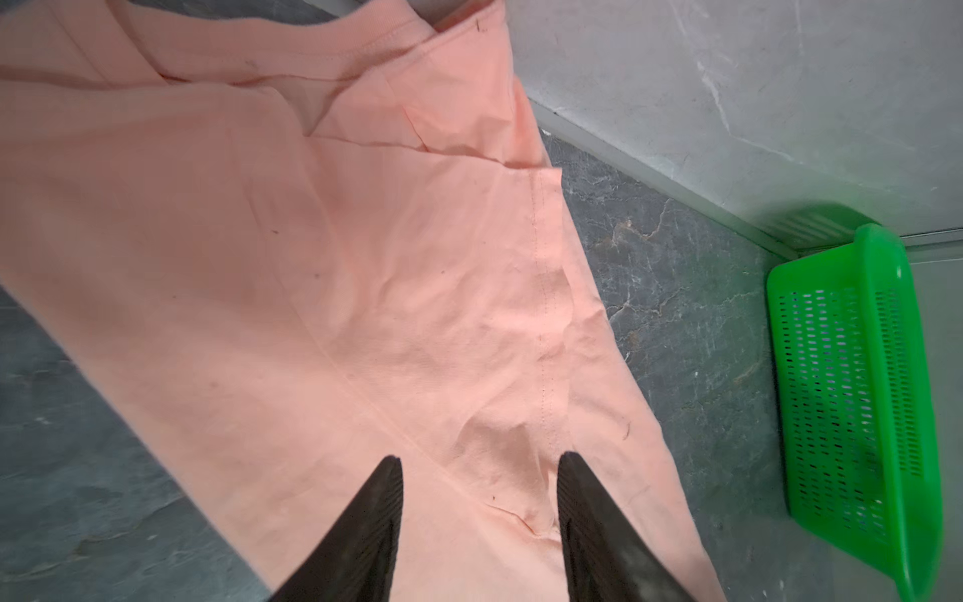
[request] fingers -> the cloth @ (x=312, y=260): lateral, vertical, depth (m)?
[reply] left 0.078 meters, up 0.026 meters and forward 0.088 meters
